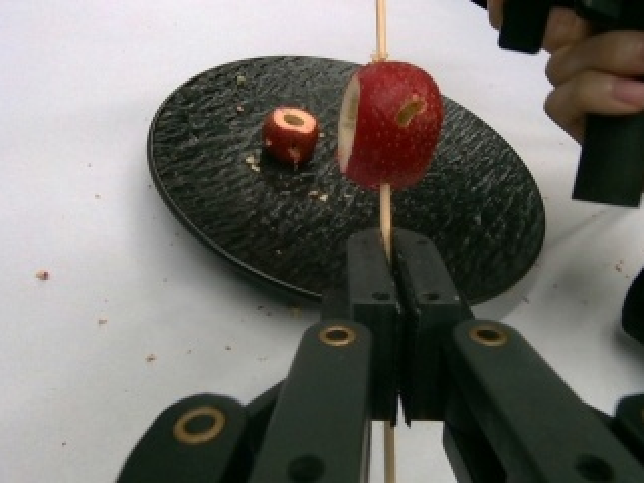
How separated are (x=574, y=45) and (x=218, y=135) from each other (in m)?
0.17

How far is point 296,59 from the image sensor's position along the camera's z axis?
293 mm

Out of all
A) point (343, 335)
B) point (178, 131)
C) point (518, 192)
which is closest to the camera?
point (343, 335)

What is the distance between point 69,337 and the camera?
0.16 metres

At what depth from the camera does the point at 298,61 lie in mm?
293

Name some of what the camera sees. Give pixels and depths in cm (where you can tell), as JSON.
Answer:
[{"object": "wooden skewer", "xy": [383, 216]}, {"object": "dark plate", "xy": [218, 216], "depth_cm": 18.5}]

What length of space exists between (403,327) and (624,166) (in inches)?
5.13

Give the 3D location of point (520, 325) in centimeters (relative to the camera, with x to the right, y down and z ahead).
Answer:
(9.3, 3.9, 19.9)

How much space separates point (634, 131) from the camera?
15.2 cm

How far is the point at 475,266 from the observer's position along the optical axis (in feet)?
0.64

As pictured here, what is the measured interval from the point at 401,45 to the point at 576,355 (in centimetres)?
32.4

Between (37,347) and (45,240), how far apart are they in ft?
0.17

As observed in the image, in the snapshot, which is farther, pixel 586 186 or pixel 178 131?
pixel 178 131

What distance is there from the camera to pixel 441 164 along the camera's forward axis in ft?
0.85

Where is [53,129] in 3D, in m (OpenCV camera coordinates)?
(-0.139, -0.058, 0.232)

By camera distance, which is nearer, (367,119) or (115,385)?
(367,119)

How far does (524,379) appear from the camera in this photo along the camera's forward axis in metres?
0.06

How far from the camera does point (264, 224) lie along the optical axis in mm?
195
